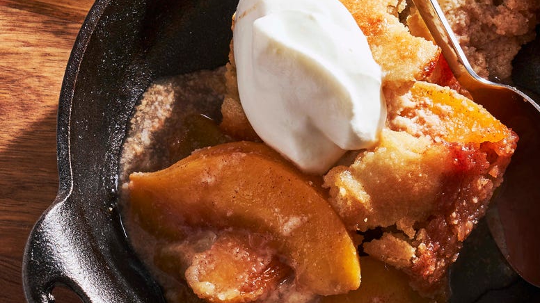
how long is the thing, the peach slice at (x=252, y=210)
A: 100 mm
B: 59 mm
B
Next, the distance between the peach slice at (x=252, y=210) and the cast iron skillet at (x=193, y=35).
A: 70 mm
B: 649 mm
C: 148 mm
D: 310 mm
A
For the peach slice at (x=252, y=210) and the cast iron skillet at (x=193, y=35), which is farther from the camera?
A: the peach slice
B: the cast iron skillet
B
